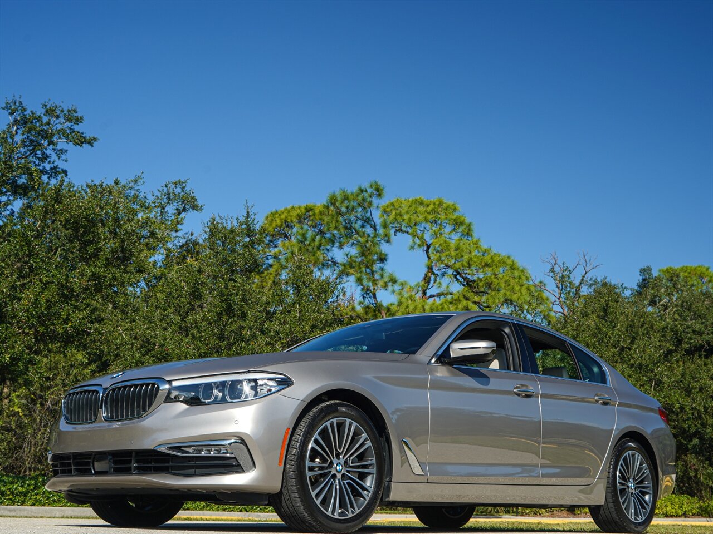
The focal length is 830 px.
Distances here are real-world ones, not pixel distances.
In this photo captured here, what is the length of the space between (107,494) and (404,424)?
2.09 metres

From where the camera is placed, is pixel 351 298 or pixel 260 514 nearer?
pixel 260 514

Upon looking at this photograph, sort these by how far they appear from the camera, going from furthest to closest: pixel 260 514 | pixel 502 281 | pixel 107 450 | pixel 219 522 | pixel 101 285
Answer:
pixel 502 281 > pixel 101 285 > pixel 260 514 > pixel 219 522 > pixel 107 450

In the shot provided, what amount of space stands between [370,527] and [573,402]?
2098mm

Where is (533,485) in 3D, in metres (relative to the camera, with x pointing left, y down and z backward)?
(-1.42, 1.75, -6.62)

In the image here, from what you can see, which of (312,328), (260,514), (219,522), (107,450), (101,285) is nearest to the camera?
(107,450)

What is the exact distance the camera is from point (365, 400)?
5.65m

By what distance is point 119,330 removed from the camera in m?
25.6

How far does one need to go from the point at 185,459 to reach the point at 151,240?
1390 inches

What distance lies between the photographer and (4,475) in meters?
17.3

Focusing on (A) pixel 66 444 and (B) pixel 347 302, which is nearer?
(A) pixel 66 444

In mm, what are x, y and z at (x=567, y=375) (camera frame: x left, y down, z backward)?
(-2010, 1030, -7852)

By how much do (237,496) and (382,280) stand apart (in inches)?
1380

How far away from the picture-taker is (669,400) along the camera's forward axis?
27000 millimetres

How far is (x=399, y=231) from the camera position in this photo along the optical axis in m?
41.2

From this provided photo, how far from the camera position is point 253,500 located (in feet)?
16.6

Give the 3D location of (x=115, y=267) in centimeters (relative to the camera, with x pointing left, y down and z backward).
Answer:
(977, 3, -3341)

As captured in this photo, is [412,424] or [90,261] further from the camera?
[90,261]

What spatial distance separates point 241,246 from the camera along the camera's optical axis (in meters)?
26.4

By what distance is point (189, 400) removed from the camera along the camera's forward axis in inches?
204

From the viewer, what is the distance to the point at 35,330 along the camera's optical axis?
25266 mm

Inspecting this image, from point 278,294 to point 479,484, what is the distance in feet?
60.4

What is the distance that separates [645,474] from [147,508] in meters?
4.65
